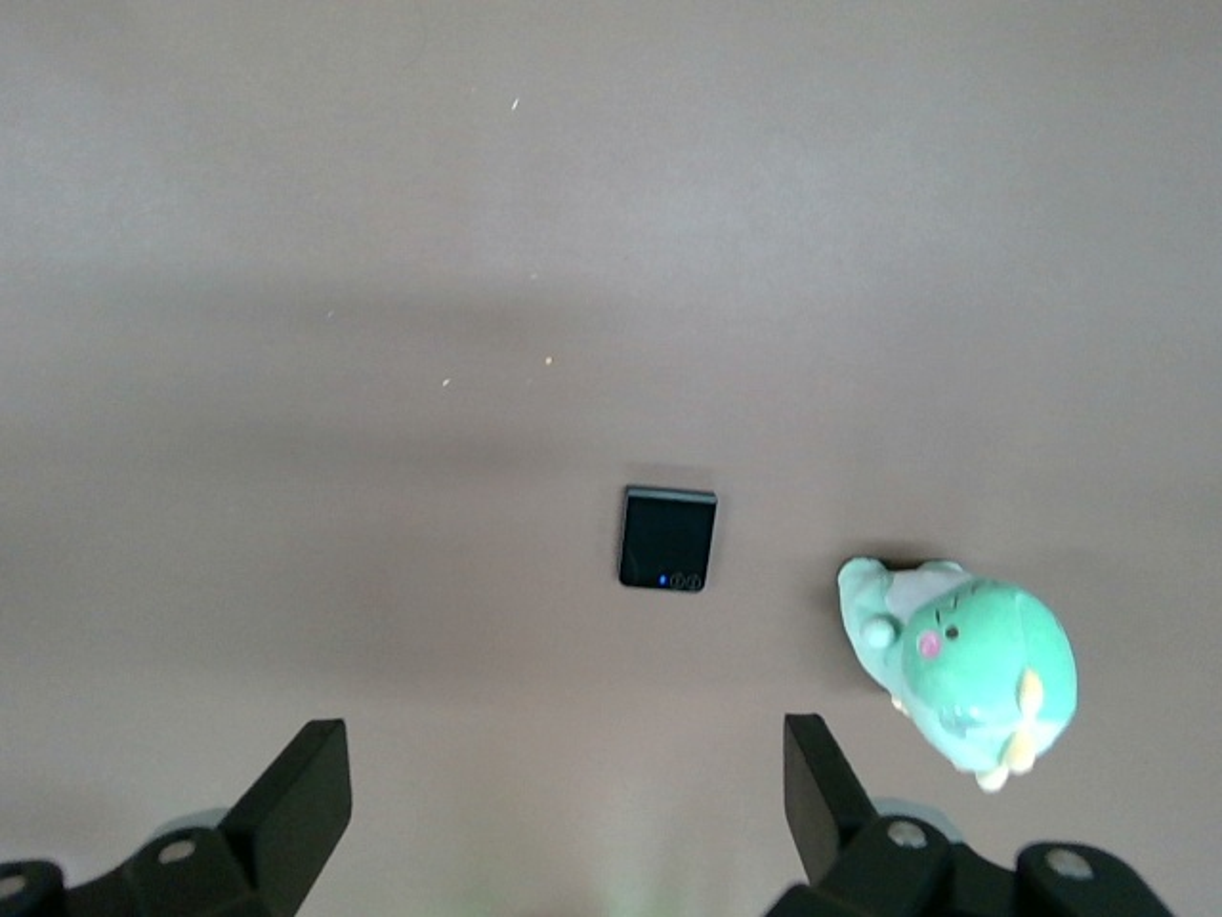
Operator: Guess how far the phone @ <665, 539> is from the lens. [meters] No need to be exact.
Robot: Roughly 0.59m from the viewpoint.
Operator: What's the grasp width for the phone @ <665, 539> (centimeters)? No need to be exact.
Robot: The phone @ <665, 539>: about 7cm.
